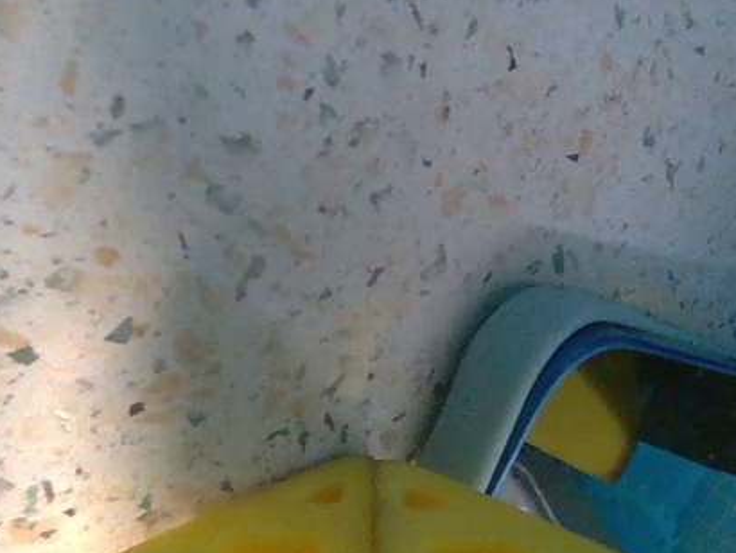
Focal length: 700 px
**Question:** I'd like to know the distance between the spot at (122, 351) and the spot at (663, 431). I need it in cm.
**Answer:** 11.6cm.

**Question:** The spot at (650, 392) or the spot at (40, 421), farther from camera?
**Answer:** The spot at (650, 392).

**Question:** Report the depth value at the spot at (113, 259). I need it in cm.
**Answer:** 6.2cm.

**Question:** How far away does the spot at (697, 97) sit from the point where this was shot? I need it in cm.
**Answer:** 11.9cm.

**Question:** Distance from camera: which is greater, the spot at (122, 351) or the spot at (663, 431)?
**Answer:** The spot at (663, 431).

**Question:** What distance separates the spot at (512, 167) from the camera? I need it in cm.
**Answer:** 9.4cm.

